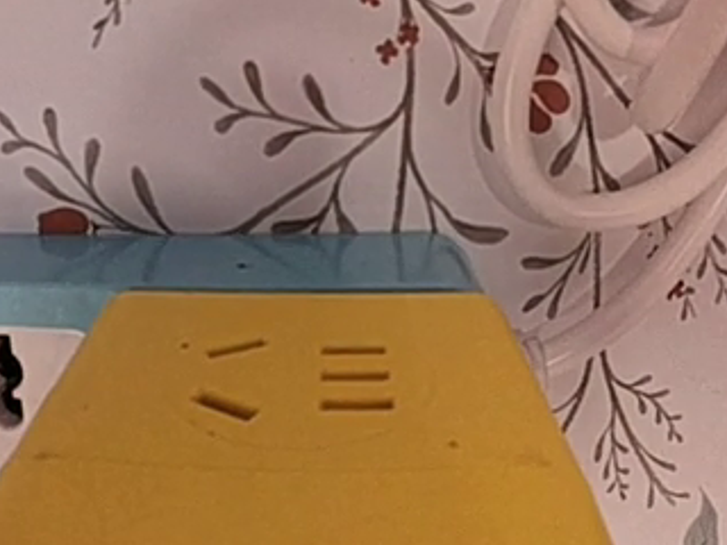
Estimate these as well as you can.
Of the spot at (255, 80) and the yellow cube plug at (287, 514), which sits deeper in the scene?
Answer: The spot at (255, 80).
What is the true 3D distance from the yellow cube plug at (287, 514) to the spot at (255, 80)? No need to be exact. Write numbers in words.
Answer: Nine centimetres.
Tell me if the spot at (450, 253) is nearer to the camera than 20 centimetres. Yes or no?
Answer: Yes.
